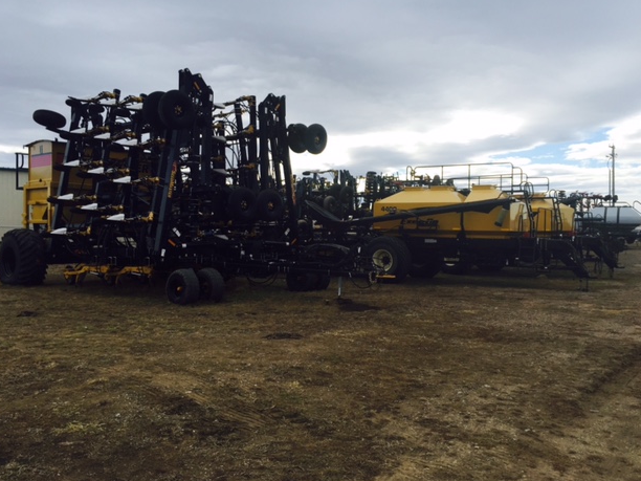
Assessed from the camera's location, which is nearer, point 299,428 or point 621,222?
point 299,428

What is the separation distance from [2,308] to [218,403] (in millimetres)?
6652

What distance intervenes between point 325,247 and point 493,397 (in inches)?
256

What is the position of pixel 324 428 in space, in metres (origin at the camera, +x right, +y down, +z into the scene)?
(0.03, 1.45, 4.41)

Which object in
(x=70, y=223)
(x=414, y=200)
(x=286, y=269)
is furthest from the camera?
(x=414, y=200)

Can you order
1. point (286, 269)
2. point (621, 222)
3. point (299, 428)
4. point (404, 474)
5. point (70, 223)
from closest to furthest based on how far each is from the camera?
point (404, 474) → point (299, 428) → point (286, 269) → point (70, 223) → point (621, 222)

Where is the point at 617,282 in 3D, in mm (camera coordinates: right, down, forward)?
(8092, 1141, 15509)

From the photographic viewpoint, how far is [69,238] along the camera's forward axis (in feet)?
42.1

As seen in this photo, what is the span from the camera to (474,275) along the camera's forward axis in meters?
18.1

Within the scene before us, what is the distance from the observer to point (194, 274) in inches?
408

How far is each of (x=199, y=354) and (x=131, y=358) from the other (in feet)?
2.45

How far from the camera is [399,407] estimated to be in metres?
4.91

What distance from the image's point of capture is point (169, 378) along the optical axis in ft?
18.4

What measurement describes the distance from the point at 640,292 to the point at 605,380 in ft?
28.2

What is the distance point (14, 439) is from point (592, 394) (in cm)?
493

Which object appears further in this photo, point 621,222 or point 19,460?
point 621,222

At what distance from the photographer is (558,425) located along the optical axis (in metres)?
4.55

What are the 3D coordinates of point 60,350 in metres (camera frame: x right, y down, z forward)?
(-3.07, 1.30, 6.73)

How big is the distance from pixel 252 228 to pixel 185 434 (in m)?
8.14

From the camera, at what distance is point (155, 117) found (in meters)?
11.0

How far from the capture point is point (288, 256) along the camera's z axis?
11442mm

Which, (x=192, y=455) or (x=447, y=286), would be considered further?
(x=447, y=286)

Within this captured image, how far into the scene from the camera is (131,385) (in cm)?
539
